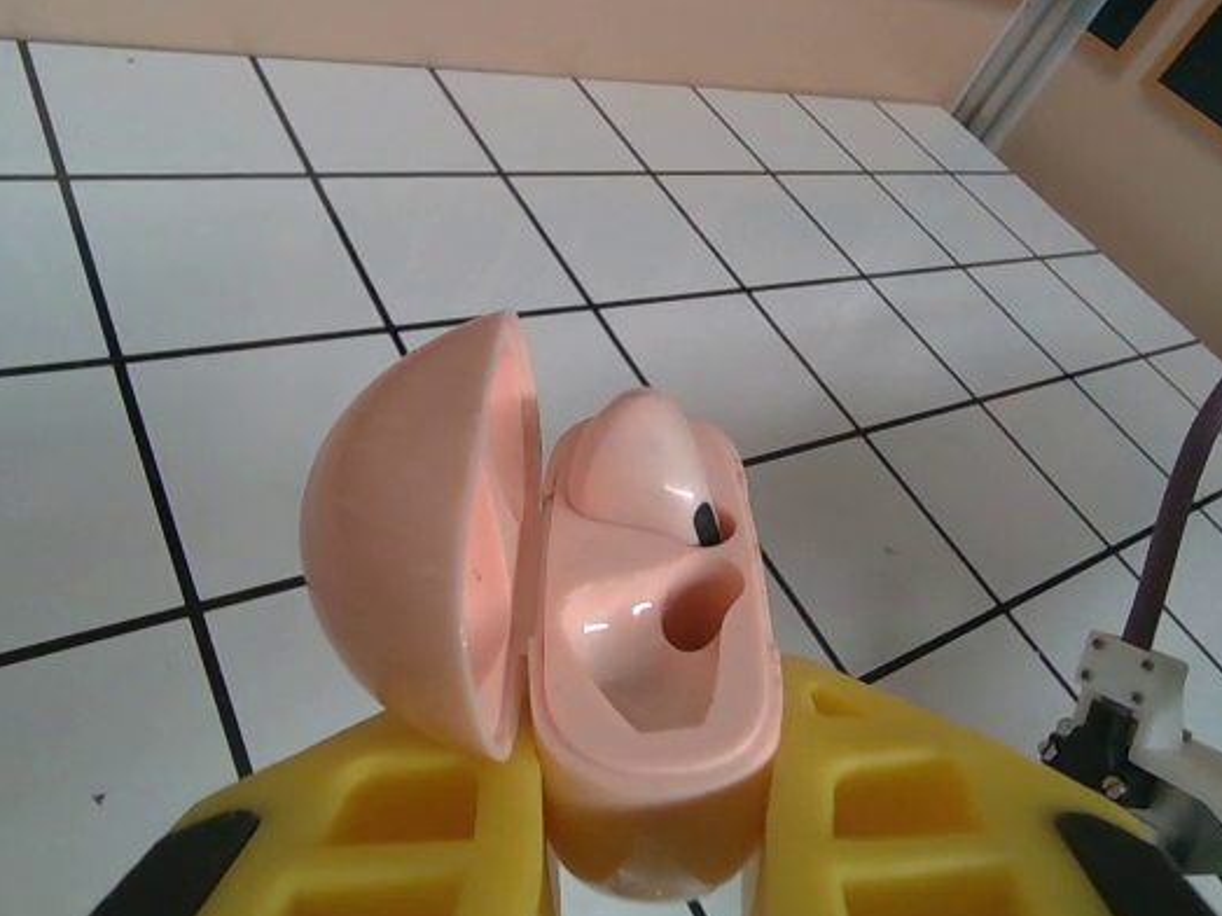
The span of the lid near x=426, y=477 from edge to edge is 20 mm.
